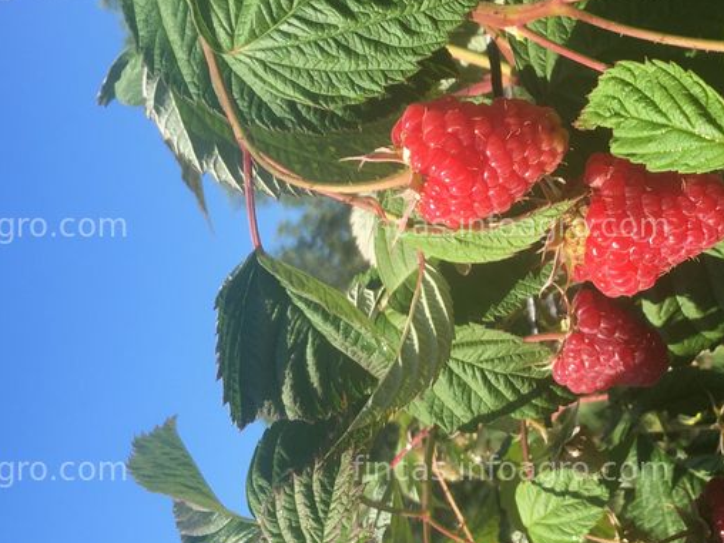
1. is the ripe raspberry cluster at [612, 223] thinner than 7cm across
Yep.
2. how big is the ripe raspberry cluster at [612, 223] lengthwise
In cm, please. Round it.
Around 5cm.
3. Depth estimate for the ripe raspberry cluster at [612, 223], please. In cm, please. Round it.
Around 18cm.
